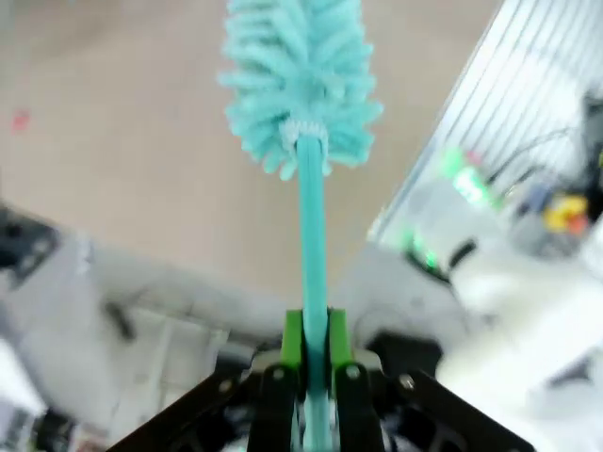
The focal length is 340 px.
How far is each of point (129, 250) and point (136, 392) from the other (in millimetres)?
2684

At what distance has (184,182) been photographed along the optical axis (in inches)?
16.80

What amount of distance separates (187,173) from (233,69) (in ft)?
0.488

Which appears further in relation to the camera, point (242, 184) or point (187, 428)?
point (242, 184)

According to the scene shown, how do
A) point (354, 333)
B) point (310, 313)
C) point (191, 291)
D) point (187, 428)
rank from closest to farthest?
point (187, 428)
point (310, 313)
point (191, 291)
point (354, 333)

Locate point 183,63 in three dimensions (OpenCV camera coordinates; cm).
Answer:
(-14.1, -19.1, 33.8)

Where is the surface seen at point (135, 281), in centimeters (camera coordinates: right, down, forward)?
(-94.5, 27.1, 170.3)

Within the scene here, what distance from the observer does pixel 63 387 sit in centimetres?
261.3

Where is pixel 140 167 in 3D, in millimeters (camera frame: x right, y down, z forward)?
(-220, -85, 410)

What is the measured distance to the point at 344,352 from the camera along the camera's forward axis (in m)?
0.116

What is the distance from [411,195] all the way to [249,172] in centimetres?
31.8

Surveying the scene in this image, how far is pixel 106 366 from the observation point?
2.262 m

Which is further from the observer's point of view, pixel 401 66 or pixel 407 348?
pixel 407 348

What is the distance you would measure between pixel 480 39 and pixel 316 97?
0.336 meters

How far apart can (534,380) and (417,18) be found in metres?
0.427

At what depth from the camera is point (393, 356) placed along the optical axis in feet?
5.807

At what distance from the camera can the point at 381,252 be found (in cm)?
159.2

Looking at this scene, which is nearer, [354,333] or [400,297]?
[400,297]

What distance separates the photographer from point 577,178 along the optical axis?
23.08 inches

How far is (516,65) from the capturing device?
1.528 feet

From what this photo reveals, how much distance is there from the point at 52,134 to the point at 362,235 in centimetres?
47.2

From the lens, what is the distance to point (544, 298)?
12.29 inches

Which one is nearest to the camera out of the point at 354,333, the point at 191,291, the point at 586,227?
the point at 586,227
